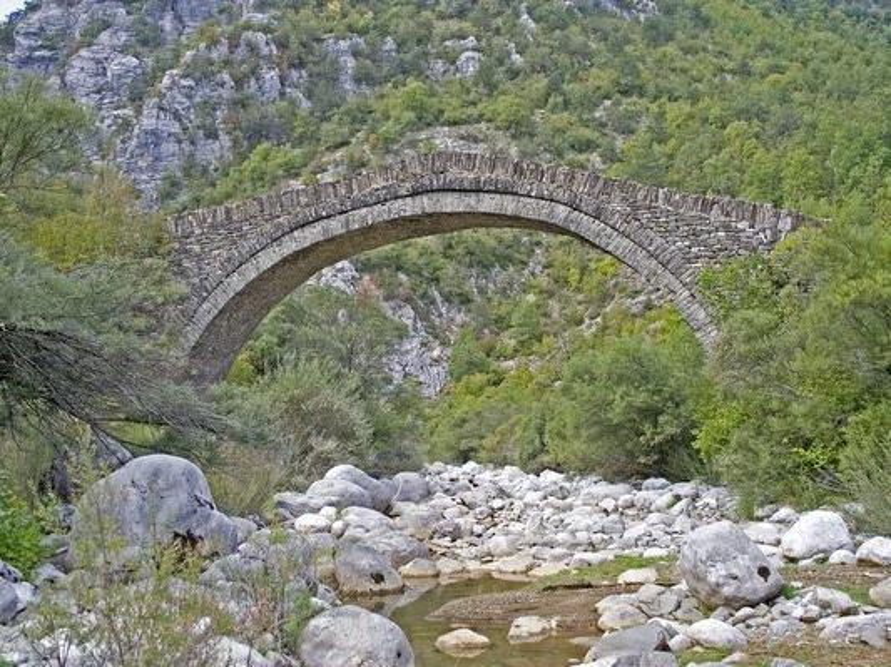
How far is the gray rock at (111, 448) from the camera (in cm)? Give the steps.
Edges: (92, 432), (132, 458)
Physical span ≈ 37.0 cm
Span in the image = √((132 − 92)² + (458 − 432)²) = 48 px
Focal length ≈ 1080 px
Depth = focal length × physical span / span in the image = 1080 × 37.0 / 48 = 832.5 cm
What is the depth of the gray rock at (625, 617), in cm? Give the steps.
Edges: (597, 626), (645, 614)
Physical span ≈ 29.6 cm
Span in the image = √((645 − 597)² + (626 − 614)²) = 49 px
Depth = focal length × physical span / span in the image = 1080 × 29.6 / 49 = 652.4 cm
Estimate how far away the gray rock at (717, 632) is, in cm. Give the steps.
Edges: (686, 629), (746, 638)
Physical span ≈ 30.9 cm
Span in the image = √((746 − 686)² + (638 − 629)²) = 61 px
Depth = focal length × physical span / span in the image = 1080 × 30.9 / 61 = 547.1 cm
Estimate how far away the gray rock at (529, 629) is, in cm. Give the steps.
Edges: (509, 629), (557, 627)
Physical span ≈ 29.1 cm
Span in the image = √((557 − 509)² + (629 − 627)²) = 48 px
Depth = focal length × physical span / span in the image = 1080 × 29.1 / 48 = 654.8 cm
